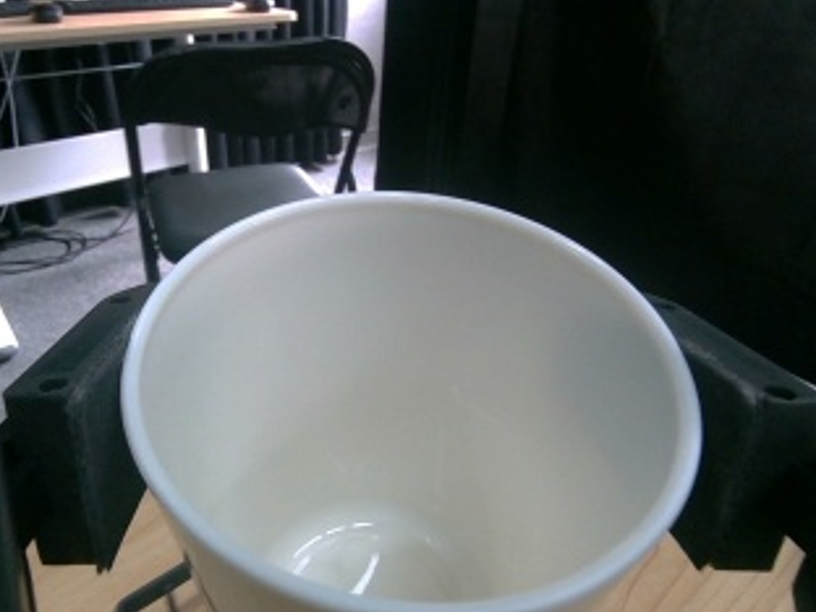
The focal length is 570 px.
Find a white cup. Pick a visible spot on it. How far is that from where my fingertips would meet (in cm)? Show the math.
Where the fingertips would meet: pixel (378, 338), depth ≈ 11.4 cm
White cup: pixel (411, 409), depth ≈ 11.2 cm
Ahead = object depth - fingertip depth = 11.2 - 11.4 = -0.2 cm
Right of the fingertips ≈ 0.7 cm
Down from the fingertips ≈ 1.4 cm
Straight-line distance = sqrt(ahead^2 + right^2 + down^2) = sqrt((-0.2)^2 + 0.7^2 + 1.4^2) = 1.6 cm
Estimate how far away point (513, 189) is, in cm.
158.7
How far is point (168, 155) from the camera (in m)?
1.886
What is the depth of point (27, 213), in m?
1.976
